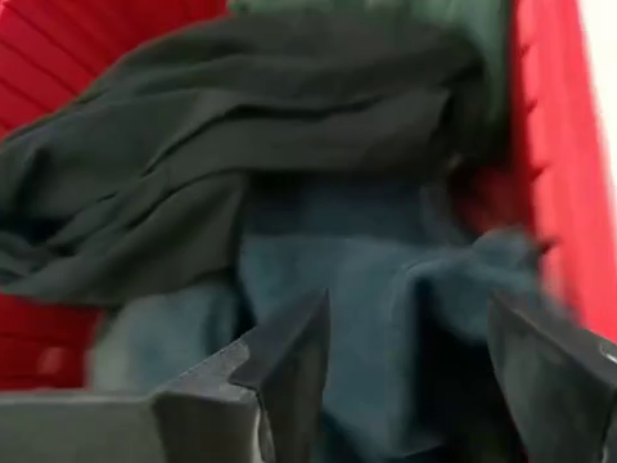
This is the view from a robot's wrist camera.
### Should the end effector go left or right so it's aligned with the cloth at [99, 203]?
left

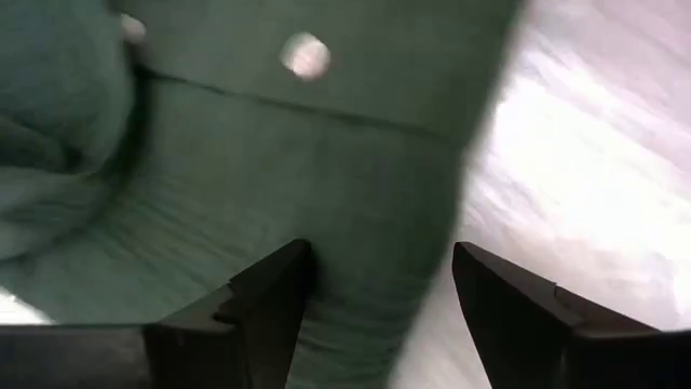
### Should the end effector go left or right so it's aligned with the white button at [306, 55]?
left

